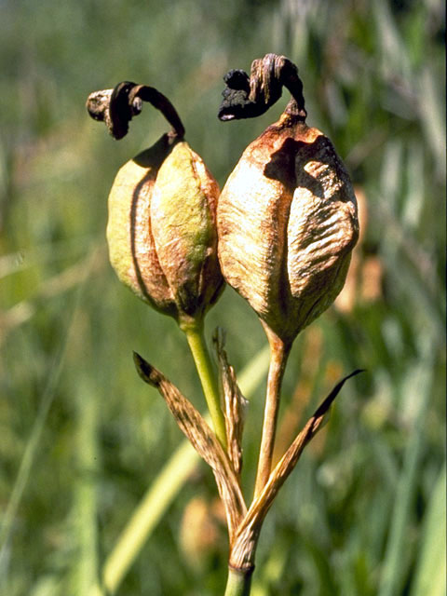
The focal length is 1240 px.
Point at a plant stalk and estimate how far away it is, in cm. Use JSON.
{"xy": [271, 407], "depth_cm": 20.6}
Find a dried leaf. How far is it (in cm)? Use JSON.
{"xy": [277, 482], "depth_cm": 20.5}
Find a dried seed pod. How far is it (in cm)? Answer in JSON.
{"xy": [285, 208], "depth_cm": 19.9}
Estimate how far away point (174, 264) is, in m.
0.210
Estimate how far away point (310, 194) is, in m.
0.199
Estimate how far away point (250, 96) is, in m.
0.200
